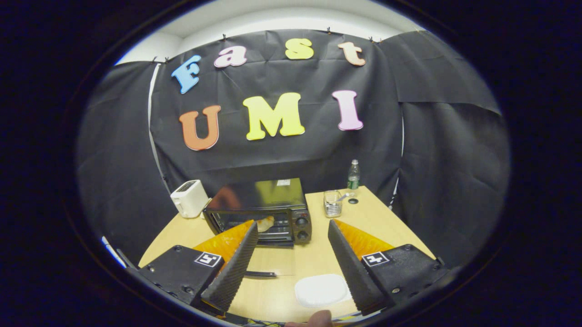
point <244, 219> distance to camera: 20.7 inches
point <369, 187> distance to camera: 38.5 inches
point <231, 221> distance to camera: 19.6 inches
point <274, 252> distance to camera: 16.6 inches
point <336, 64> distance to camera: 28.2 inches
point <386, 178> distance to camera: 37.6 inches
